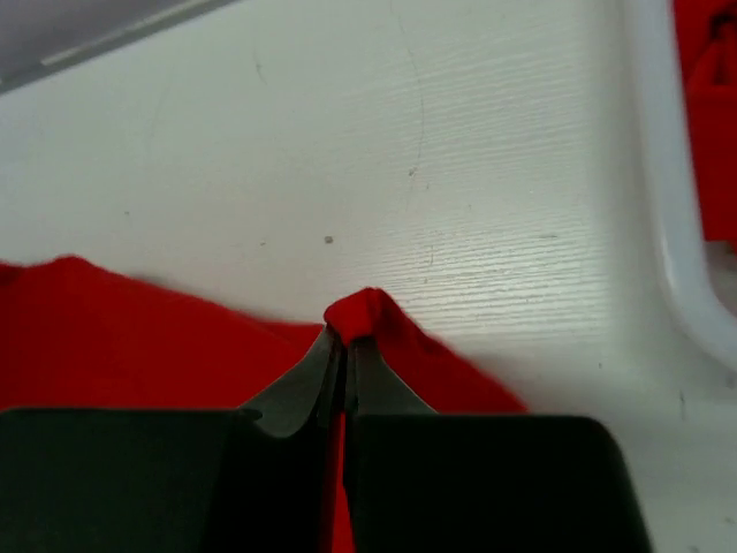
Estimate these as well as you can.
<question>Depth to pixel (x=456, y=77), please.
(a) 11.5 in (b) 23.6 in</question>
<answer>a</answer>
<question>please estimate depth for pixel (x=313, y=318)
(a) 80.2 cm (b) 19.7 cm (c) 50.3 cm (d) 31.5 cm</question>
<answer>d</answer>
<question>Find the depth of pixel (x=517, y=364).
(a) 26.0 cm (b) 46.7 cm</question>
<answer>a</answer>
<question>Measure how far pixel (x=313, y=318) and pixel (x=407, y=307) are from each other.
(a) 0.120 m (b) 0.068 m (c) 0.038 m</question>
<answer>b</answer>
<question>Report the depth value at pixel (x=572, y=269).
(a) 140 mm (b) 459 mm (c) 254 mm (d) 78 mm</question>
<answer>c</answer>
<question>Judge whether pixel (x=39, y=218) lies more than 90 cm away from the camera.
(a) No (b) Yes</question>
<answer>a</answer>
